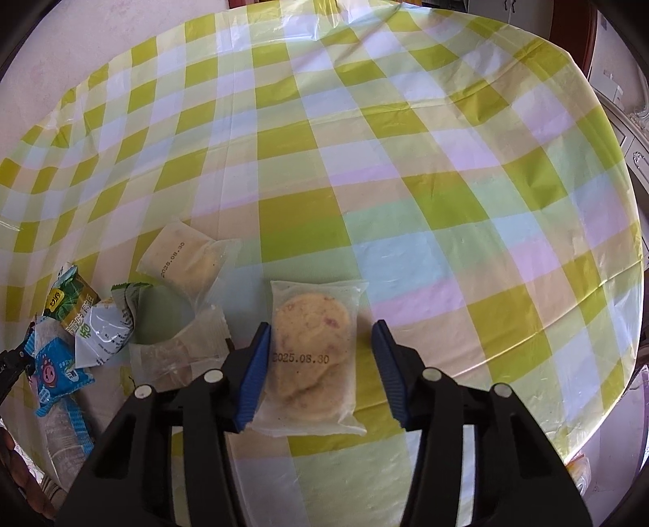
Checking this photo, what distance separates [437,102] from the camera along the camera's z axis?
217 mm

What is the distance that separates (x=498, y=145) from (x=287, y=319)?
0.253 meters

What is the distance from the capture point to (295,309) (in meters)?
0.118

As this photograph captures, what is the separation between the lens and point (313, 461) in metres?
0.093

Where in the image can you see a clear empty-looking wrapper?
(179, 349)

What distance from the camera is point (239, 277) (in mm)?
145

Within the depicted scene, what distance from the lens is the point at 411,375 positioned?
2.99 inches

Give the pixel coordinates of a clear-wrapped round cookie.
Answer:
(312,357)

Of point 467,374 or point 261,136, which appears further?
point 261,136

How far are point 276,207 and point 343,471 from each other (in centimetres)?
16.8

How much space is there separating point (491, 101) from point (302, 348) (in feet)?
0.982

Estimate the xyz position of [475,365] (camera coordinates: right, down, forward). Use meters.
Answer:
(0.082, 0.054, 0.110)

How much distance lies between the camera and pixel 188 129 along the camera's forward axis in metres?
0.247

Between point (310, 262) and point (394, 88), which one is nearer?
point (310, 262)

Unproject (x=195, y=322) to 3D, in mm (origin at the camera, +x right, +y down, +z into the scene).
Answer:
(-67, 29, 115)

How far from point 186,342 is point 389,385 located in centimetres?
9.4

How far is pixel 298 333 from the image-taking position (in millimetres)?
113

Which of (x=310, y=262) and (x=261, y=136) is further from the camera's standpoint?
(x=261, y=136)

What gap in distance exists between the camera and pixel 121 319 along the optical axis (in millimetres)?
98
